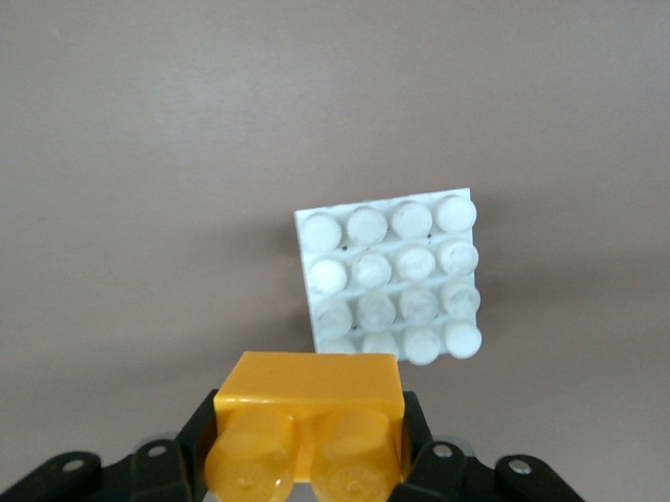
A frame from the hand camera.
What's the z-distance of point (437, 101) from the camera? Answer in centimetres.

Around 28.3 cm.

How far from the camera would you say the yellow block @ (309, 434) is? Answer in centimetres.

Around 12.9 cm.

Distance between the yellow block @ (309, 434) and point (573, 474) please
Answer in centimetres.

Around 36.3 cm.

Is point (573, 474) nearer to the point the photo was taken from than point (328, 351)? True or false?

False.

